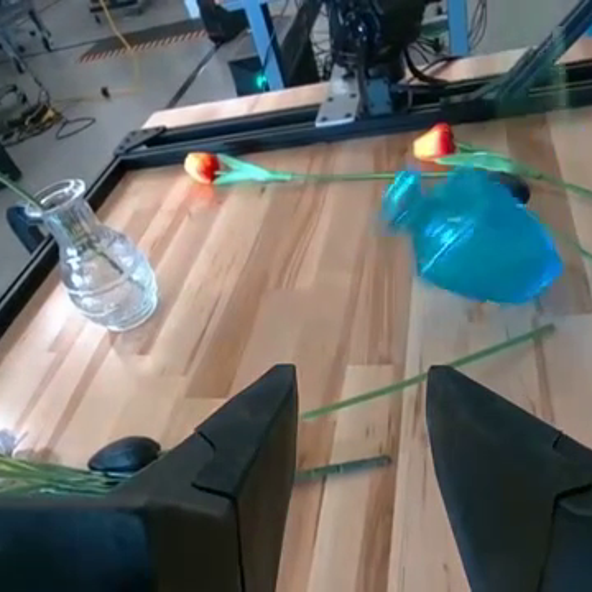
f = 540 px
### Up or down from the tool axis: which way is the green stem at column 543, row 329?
It's down in the gripper's frame.

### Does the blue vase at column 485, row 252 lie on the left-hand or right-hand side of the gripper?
The blue vase at column 485, row 252? right.

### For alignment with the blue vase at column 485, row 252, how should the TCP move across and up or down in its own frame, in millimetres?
Move 96 millimetres to the right and 32 millimetres down.

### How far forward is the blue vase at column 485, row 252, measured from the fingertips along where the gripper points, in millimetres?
About 235 millimetres, forward only.

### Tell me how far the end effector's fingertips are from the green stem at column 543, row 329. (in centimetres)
About 30.8 centimetres.

